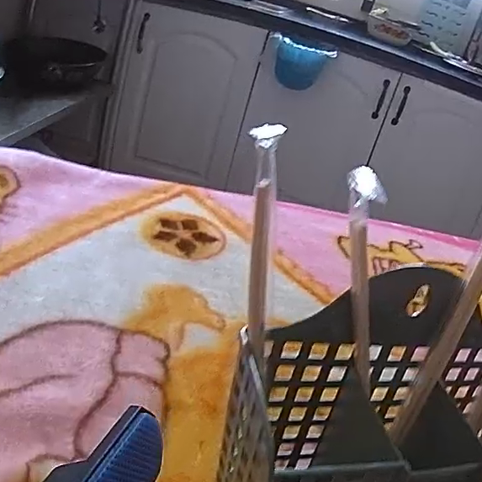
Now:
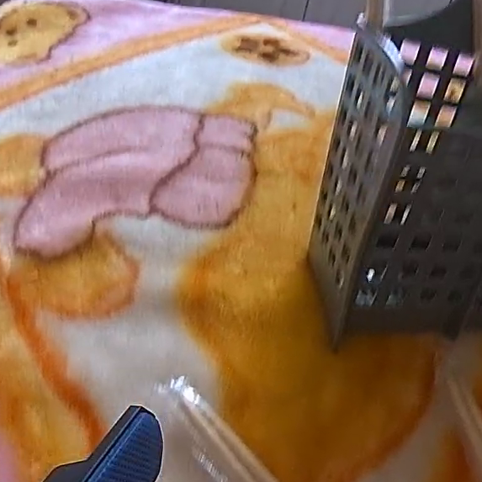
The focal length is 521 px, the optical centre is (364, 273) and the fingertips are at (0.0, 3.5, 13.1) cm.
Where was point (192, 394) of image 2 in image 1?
out of view
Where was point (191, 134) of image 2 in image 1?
[109, 358]
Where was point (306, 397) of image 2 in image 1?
out of view
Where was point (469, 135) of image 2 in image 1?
[333, 469]
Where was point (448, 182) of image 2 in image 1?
out of view
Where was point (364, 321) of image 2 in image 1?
out of view
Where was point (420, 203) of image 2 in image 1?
out of view
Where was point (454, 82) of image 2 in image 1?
[333, 377]
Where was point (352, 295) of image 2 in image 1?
out of view
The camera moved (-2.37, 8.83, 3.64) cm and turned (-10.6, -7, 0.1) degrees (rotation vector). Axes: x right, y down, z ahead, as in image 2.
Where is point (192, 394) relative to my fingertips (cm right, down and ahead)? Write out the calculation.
Same point in image 1: out of view, so can't triangulate
Estimated depth: about 18.4 cm
Right of the camera: about -6.5 cm
Down from the camera: about 4.6 cm
Offset = (right, down, depth) - fingertips = (-6.5, 4.6, 18.4) - (0.0, 3.5, 13.1) = (-6.5, 1.1, 5.3) cm
If I closed now, would that point be between the fingertips? no
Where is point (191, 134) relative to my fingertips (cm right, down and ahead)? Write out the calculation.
Same point in image 1: (109, 358)
Lens distortion: too large to triangulate
Estimated depth: about 32.3 cm
Right of the camera: about -11.5 cm
Down from the camera: about -9.2 cm
Offset = (right, down, depth) - fingertips = (-11.5, -9.2, 32.3) - (0.0, 3.5, 13.1) = (-11.5, -12.7, 19.2) cm
If I closed now, would that point be between the fingertips? no
